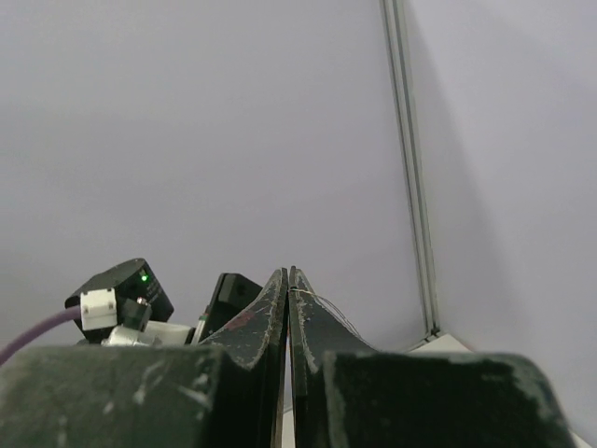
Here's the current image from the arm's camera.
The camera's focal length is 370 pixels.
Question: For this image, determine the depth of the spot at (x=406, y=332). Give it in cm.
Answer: 99.9 centimetres

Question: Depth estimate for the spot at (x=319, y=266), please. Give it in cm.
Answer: 85.2 centimetres

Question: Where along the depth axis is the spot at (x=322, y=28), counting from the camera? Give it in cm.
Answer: 70.7 centimetres

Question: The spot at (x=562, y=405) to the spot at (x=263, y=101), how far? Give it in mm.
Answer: 805 millimetres

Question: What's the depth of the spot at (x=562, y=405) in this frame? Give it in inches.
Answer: 26.5 inches

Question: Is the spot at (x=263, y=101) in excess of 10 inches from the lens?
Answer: yes

